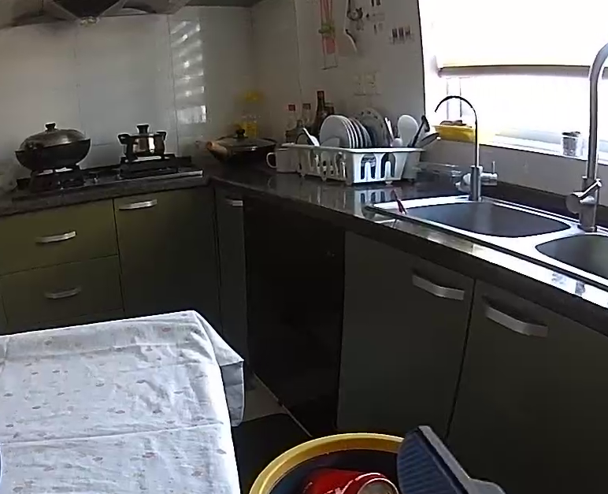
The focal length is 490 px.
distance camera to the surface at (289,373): 1.50 m
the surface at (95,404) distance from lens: 0.49 m
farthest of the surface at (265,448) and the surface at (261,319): The surface at (261,319)
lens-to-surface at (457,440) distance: 0.84 m
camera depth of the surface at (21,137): 1.89 m
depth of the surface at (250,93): 2.39 m
